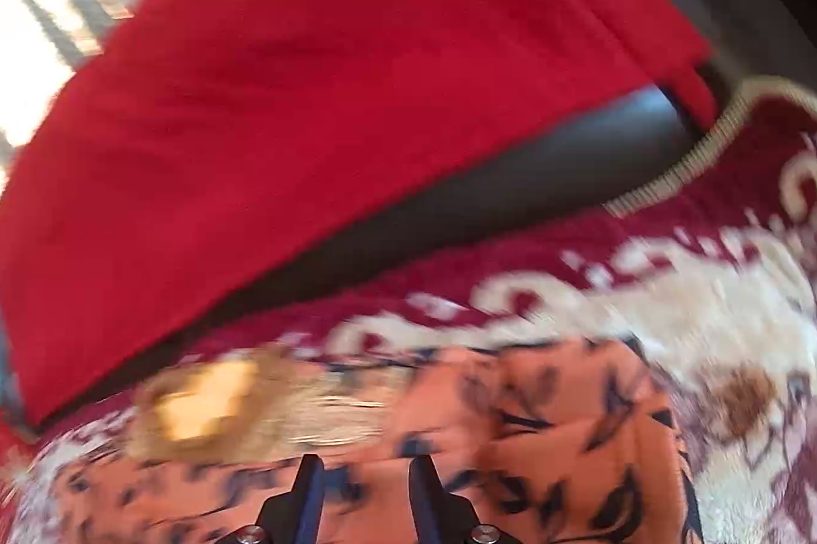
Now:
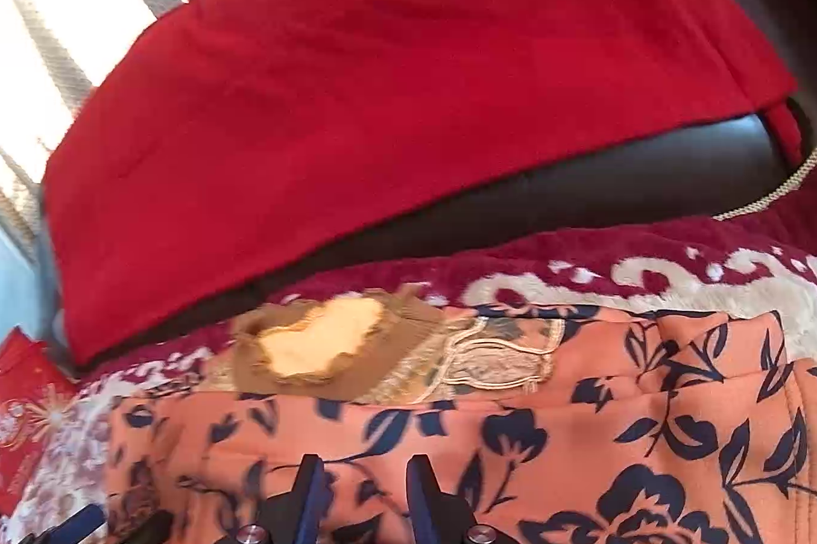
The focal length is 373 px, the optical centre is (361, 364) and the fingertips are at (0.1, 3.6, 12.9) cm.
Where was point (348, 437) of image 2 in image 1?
[213, 496]
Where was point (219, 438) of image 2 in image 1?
[126, 502]
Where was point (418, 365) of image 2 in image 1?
[274, 426]
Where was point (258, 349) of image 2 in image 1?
[161, 414]
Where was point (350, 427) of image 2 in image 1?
[215, 487]
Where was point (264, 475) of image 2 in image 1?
[152, 533]
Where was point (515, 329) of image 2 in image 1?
[356, 383]
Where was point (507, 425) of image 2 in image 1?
[339, 481]
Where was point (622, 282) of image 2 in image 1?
[487, 309]
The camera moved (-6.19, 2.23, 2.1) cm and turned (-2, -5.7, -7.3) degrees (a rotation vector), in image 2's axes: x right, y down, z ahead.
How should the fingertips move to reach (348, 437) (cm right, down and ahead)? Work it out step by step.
In image 1: (213, 496)
Lens distortion: too large to triangulate
Estimated depth ≈ 16.2 cm
Right of the camera = (x − centre x) × depth / focal length = (348 − 361) × 16.2 / 373 = -0.6 cm
Down from the camera = (y − centre y) × depth / focal length = (437 − 364) × 16.2 / 373 = 3.2 cm
From the fingertips = (right, down, depth) − fingertips = (-0.6, 3.2, 16.2) − (0.1, 3.6, 12.9) = (-0.7, -0.4, 3.3) cm
Would closing now pinch that exact spot? no
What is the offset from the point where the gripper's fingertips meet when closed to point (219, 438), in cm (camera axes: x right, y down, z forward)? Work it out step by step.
In image 1: (126, 502)
Lens distortion: too large to triangulate
Estimated depth ≈ 18.8 cm
Right of the camera ≈ -7.7 cm
Down from the camera ≈ 4.0 cm
From the fingertips = (right, down, depth) − fingertips = (-7.7, 4.0, 18.8) − (0.1, 3.6, 12.9) = (-7.8, 0.4, 5.9) cm
Would closing now pinch that exact spot? no
